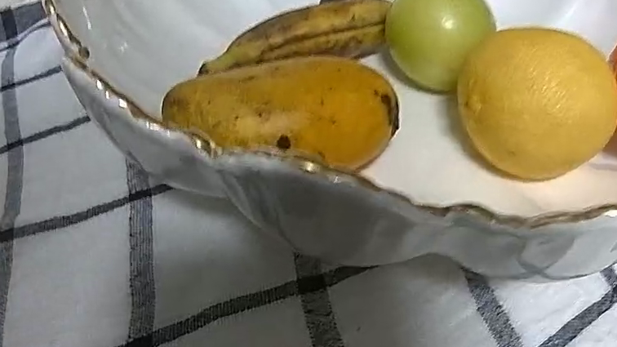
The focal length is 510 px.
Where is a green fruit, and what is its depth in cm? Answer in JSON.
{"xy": [438, 23], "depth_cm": 18.1}
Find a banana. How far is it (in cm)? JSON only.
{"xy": [312, 29], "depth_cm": 19.3}
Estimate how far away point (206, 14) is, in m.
0.234
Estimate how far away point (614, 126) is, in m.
0.148
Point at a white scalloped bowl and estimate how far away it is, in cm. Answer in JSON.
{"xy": [539, 219], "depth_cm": 8.5}
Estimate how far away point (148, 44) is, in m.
0.198
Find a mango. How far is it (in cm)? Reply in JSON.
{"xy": [283, 108], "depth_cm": 14.1}
